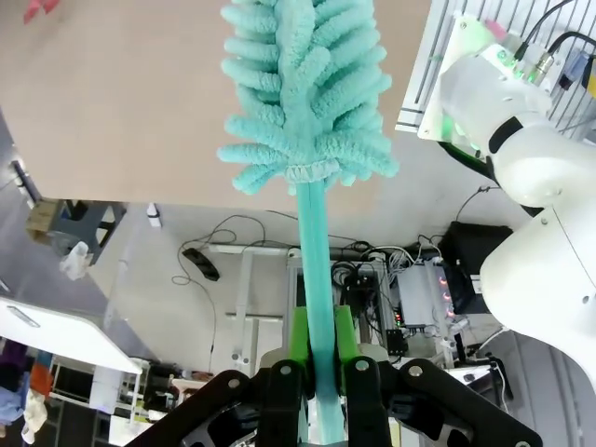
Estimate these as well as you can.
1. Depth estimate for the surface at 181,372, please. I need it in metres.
approx. 4.411 metres
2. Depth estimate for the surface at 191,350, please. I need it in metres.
approx. 3.642 metres
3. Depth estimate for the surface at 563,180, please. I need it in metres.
approx. 0.286 metres
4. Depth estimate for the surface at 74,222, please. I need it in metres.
approx. 1.389 metres
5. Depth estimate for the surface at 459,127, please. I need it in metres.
approx. 0.491 metres
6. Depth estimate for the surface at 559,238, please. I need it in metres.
approx. 0.264 metres
